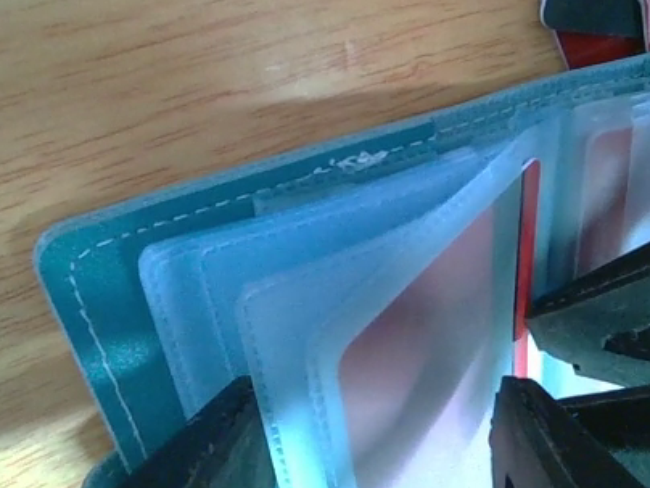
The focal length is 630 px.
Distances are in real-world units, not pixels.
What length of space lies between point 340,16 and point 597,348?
8.0 centimetres

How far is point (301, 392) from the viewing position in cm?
9.4

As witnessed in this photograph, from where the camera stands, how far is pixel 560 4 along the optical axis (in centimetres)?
9.5

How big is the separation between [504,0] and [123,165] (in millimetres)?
61

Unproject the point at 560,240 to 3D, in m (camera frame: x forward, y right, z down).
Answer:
(0.114, 0.044, -0.001)

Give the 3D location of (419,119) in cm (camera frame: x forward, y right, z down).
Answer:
(9.5, 1.5, -1.9)

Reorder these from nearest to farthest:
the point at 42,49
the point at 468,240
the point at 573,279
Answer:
1. the point at 42,49
2. the point at 468,240
3. the point at 573,279

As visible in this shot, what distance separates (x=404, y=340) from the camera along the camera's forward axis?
0.100 meters

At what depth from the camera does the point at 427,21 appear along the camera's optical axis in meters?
0.089

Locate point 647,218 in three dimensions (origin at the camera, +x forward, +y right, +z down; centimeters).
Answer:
(11.5, 6.2, -0.5)

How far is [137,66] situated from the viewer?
7.7 centimetres

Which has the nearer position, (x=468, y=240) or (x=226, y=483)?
(x=226, y=483)

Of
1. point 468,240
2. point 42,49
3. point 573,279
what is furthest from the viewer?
point 573,279

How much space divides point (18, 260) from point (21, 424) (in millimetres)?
27

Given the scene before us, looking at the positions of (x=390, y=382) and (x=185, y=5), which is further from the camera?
(x=390, y=382)

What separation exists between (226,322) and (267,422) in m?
0.016

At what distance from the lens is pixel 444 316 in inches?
4.08

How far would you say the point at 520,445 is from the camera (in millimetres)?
84

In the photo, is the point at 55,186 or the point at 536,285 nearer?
the point at 55,186

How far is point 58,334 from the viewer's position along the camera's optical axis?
0.092 metres

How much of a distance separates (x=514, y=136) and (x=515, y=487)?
5.2 cm

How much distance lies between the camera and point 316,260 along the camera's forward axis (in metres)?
0.089
